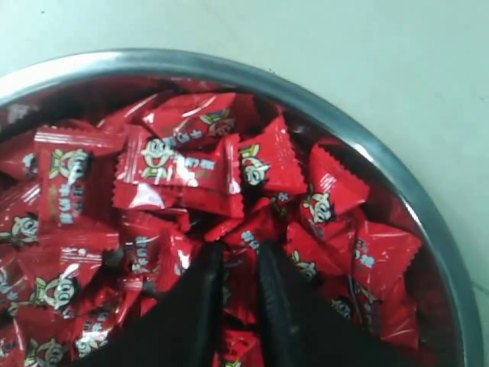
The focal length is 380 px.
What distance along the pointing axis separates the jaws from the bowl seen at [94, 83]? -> It's 2.9 cm.
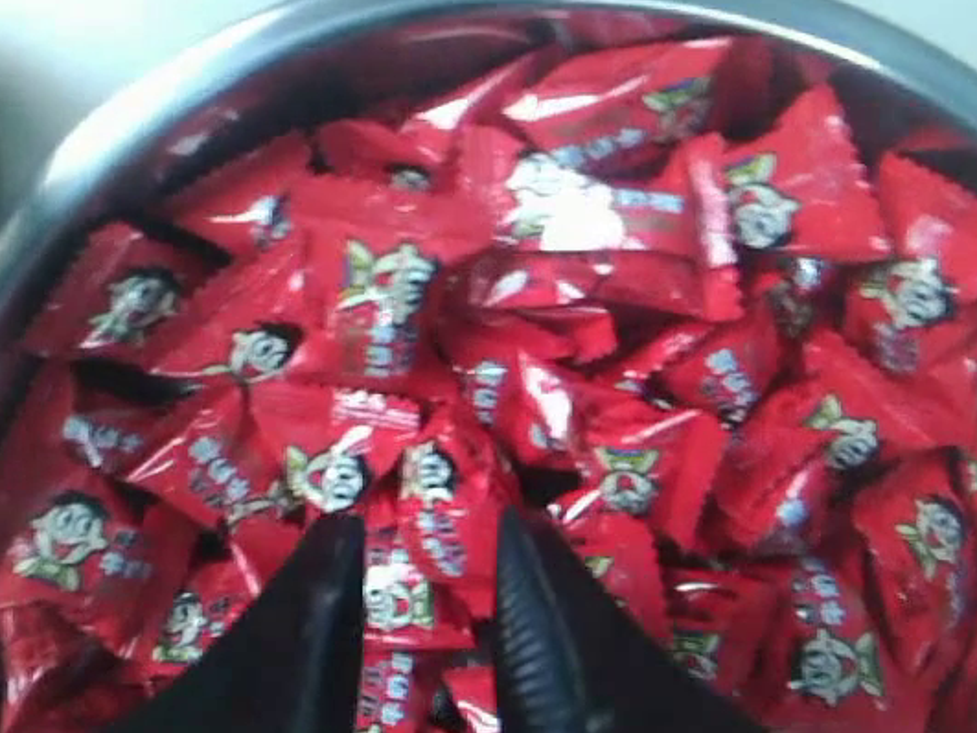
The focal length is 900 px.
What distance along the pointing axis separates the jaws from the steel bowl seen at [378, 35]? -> It's 4.6 cm.
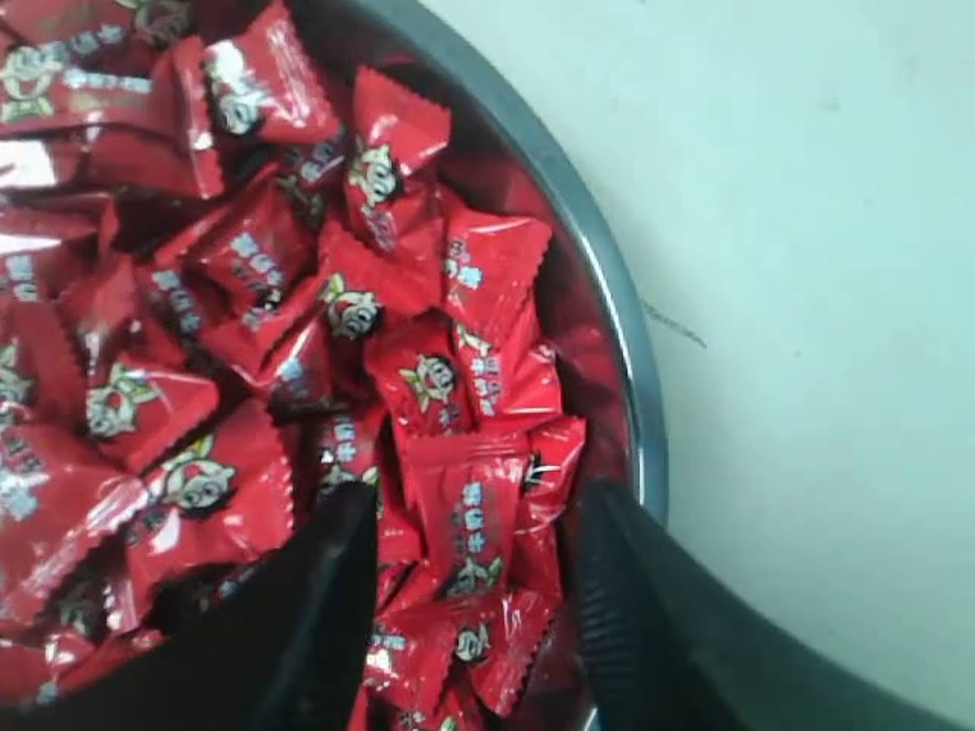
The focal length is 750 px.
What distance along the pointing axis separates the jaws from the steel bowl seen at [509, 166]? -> It's 5.3 cm.
